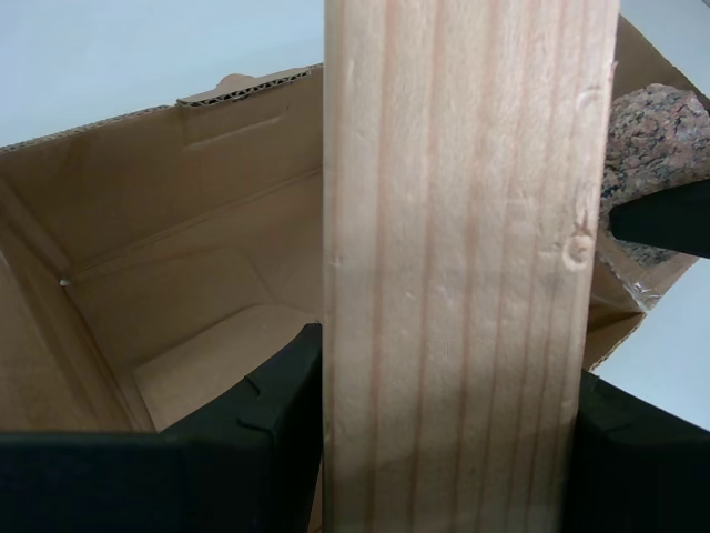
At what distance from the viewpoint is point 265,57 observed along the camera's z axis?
0.35 meters

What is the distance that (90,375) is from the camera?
0.18 meters

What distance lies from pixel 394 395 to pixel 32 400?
120mm

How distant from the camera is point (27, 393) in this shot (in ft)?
0.42

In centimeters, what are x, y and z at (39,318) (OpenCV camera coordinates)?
(-11.4, 1.7, 15.1)

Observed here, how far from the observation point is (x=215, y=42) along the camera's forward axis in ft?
1.14

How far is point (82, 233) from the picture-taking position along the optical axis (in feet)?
0.74

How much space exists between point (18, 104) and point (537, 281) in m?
0.35

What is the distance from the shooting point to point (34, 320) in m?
0.15

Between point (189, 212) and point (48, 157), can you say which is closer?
point (48, 157)

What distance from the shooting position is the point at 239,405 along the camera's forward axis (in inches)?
2.60

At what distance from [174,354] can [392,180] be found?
22.0 centimetres

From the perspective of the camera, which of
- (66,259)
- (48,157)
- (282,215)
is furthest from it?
(282,215)

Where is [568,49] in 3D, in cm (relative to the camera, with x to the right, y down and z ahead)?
(2.9, -3.1, 6.2)

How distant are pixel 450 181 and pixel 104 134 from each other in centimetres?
17.7

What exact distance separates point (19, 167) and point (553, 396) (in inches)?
8.12

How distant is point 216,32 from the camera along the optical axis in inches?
13.80

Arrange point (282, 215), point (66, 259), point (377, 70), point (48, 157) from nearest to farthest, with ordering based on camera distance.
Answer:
point (377, 70), point (48, 157), point (66, 259), point (282, 215)

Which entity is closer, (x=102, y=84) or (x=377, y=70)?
(x=377, y=70)

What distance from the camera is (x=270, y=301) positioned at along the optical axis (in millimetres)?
270

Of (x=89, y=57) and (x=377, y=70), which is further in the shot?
(x=89, y=57)

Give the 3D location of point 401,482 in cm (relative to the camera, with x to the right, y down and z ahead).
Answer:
(0.6, 3.5, 7.1)

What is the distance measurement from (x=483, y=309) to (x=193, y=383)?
0.703 ft
